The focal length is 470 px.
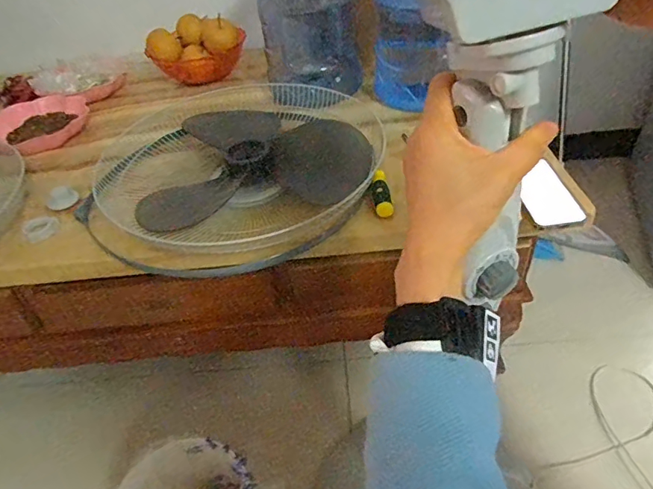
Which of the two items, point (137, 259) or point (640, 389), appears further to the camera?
point (640, 389)

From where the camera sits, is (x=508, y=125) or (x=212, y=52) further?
(x=212, y=52)

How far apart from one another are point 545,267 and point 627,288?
184 millimetres

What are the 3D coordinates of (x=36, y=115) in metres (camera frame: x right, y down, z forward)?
(-0.623, -0.278, 1.003)

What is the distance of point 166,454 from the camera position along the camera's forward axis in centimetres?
78.5

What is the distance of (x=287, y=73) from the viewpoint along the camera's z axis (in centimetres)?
96.4

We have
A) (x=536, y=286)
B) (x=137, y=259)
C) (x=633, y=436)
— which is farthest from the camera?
(x=536, y=286)

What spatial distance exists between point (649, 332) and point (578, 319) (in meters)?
0.144

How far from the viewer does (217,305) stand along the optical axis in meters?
0.853

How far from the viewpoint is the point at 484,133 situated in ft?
0.935

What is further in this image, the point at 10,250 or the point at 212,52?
the point at 212,52

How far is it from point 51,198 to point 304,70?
52.8 centimetres

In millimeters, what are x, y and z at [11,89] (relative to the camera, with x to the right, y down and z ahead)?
(-781, -386, 1160)

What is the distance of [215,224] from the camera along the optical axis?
688 millimetres

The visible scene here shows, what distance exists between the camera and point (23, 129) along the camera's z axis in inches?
38.23

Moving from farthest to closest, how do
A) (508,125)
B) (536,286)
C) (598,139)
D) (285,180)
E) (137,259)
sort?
1. (598,139)
2. (536,286)
3. (285,180)
4. (137,259)
5. (508,125)

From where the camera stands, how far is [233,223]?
694mm

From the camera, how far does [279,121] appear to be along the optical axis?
0.895m

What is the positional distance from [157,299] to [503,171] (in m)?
0.666

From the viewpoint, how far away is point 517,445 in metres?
0.854

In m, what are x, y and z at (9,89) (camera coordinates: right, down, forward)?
(-0.785, -0.385, 1.157)

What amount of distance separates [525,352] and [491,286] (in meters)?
0.756

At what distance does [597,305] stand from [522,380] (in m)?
0.289
